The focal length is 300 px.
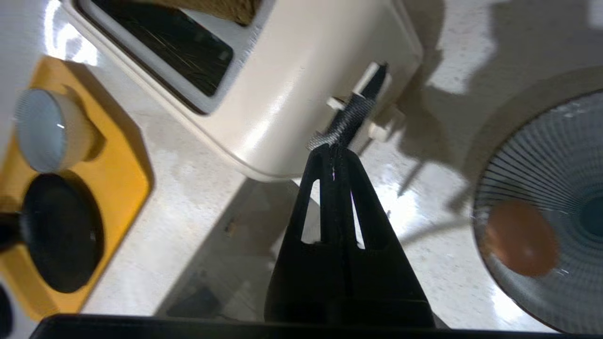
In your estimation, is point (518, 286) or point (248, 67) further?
point (518, 286)

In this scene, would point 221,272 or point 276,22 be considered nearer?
point 276,22

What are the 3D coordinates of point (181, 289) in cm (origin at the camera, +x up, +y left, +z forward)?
(-16.5, 17.0, 41.9)

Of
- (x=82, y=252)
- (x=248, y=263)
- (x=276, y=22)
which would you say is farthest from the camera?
(x=82, y=252)

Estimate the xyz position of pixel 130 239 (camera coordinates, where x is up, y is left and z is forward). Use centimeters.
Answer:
(-10.1, 25.2, 43.9)

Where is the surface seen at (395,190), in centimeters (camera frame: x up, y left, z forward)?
(-2.0, -8.7, 29.1)

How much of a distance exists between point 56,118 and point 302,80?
0.46 metres

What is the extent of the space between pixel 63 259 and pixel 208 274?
0.28m

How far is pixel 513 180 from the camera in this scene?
240 millimetres

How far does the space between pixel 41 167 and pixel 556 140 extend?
59.5cm

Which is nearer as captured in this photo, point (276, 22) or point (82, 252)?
point (276, 22)

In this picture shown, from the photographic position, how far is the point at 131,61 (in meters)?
0.18

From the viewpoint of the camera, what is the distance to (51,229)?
49.3 cm

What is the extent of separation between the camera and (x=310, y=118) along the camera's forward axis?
0.509 ft

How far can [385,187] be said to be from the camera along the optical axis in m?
0.29

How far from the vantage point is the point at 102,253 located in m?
0.46

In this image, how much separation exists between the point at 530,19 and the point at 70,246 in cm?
64.6

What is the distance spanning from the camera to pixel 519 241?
0.22 metres

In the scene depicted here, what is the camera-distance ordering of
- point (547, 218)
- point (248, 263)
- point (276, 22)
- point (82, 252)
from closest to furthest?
point (276, 22) < point (547, 218) < point (248, 263) < point (82, 252)

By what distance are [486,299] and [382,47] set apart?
0.25m

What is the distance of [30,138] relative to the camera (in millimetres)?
436

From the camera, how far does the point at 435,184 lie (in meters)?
0.28

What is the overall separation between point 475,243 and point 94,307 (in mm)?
557
